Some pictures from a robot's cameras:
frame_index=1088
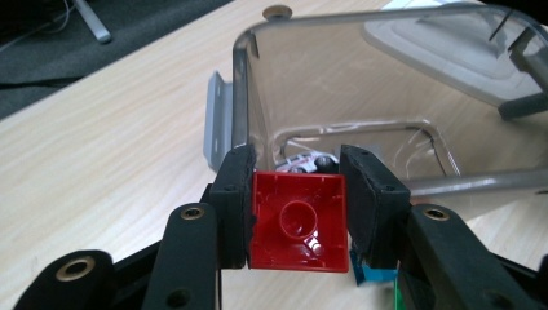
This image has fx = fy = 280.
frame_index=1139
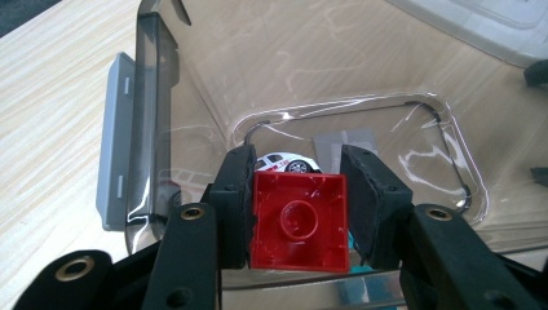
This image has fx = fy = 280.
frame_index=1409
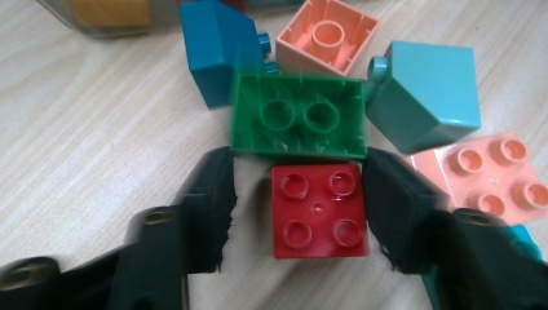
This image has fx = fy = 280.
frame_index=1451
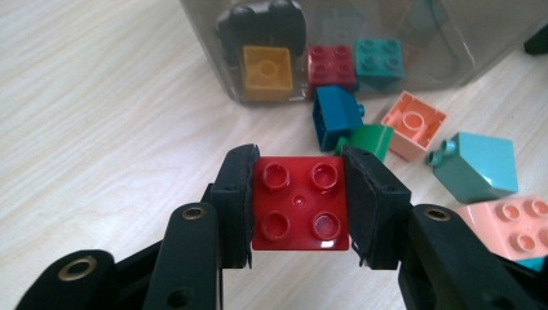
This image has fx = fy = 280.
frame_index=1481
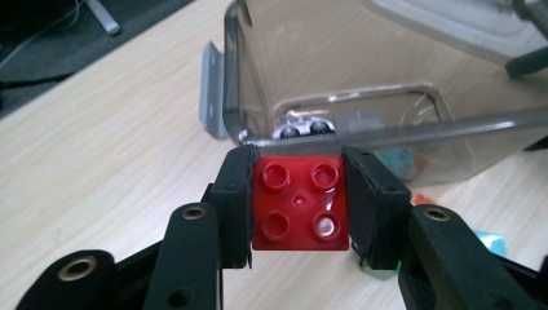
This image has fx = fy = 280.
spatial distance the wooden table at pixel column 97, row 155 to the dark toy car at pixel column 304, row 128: 24.6 cm
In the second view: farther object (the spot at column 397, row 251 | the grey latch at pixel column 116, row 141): the grey latch at pixel column 116, row 141
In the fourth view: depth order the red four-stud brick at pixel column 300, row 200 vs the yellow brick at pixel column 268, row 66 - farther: the yellow brick
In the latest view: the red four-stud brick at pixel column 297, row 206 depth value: 9.8 cm
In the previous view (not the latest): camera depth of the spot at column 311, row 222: 9.4 cm
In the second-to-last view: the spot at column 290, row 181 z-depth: 9.9 cm
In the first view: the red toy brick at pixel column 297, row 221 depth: 9.5 cm
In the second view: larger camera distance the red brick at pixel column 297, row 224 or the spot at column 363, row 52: the spot at column 363, row 52
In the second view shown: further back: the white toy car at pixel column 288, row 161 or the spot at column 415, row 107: the spot at column 415, row 107
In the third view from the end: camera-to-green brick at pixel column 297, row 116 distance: 8.6 cm
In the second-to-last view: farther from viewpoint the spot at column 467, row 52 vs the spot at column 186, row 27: the spot at column 186, row 27
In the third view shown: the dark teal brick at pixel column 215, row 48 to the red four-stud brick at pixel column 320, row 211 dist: 6.9 cm
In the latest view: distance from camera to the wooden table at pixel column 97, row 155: 32.8 cm
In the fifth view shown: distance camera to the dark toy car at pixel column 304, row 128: 26.0 cm
